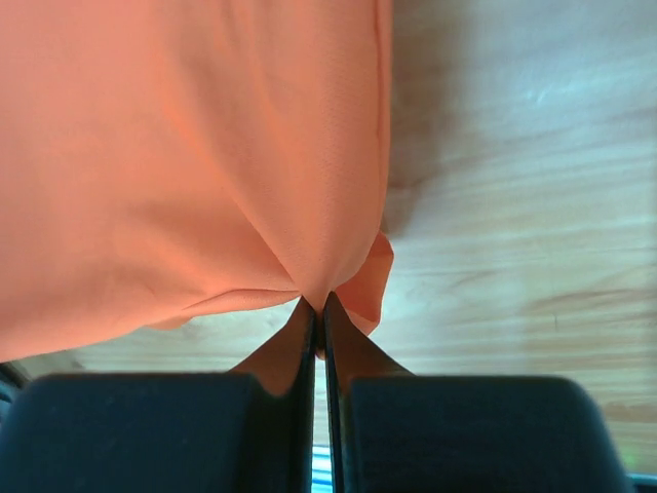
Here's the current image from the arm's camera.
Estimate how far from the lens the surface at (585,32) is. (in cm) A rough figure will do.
The estimated depth of the surface at (585,32) from the camera is 15 cm.
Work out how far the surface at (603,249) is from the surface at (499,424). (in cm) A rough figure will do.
From the surface at (603,249) to the surface at (499,424) it is 20 cm.
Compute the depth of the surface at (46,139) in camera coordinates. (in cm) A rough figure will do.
The distance between the lens and the surface at (46,139) is 24 cm.
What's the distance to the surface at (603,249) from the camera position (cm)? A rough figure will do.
Measured from the camera, the surface at (603,249) is 19 cm away.
